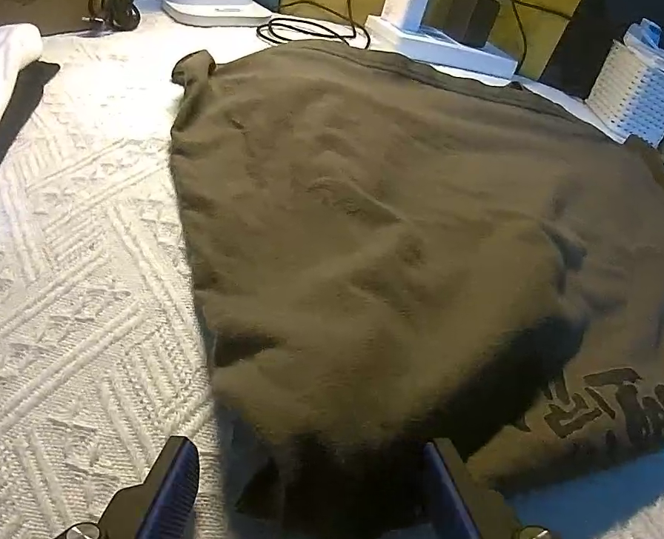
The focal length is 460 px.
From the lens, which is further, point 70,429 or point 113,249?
point 113,249

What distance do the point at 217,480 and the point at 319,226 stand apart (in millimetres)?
103

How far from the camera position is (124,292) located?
0.157m

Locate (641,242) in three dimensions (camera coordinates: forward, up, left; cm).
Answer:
(27.7, 2.8, -22.5)

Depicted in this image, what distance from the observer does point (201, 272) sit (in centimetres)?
16.4

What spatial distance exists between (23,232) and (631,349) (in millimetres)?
292

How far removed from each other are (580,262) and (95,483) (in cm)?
25.2

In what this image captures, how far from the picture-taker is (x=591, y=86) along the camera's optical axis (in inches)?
21.66

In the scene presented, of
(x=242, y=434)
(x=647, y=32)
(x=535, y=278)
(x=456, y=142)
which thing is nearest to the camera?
(x=242, y=434)

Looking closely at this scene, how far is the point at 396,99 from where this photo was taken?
0.955ft

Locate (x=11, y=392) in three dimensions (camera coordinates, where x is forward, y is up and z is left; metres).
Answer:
(0.117, -0.037, 0.104)

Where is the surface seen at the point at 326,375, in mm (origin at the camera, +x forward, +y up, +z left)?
(118, -28, 1)

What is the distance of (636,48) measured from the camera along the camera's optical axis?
438 mm

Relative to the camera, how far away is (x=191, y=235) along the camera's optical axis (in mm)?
177

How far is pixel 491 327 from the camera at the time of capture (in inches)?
5.73

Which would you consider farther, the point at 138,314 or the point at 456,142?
the point at 456,142

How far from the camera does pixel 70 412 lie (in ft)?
0.393

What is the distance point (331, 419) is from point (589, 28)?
626 millimetres

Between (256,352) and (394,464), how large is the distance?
50 mm

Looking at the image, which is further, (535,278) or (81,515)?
(535,278)

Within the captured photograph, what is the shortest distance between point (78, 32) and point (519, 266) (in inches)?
15.93

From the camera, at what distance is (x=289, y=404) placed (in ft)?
0.362

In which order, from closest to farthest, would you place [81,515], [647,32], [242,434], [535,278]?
1. [81,515]
2. [242,434]
3. [535,278]
4. [647,32]
